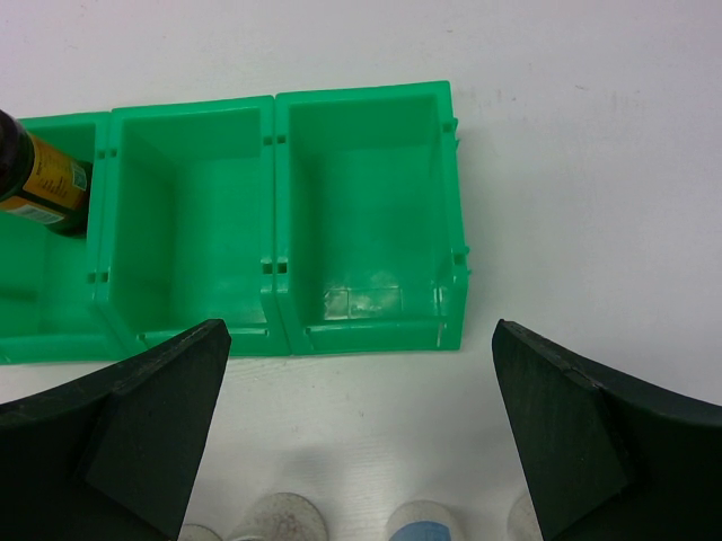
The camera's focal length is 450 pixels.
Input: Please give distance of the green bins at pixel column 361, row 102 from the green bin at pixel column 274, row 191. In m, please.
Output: about 0.087 meters
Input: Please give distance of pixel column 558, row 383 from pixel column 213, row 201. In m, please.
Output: about 0.337 meters
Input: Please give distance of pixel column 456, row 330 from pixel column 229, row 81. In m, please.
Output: about 0.297 meters
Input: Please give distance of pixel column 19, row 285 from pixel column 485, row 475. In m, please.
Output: about 0.394 meters
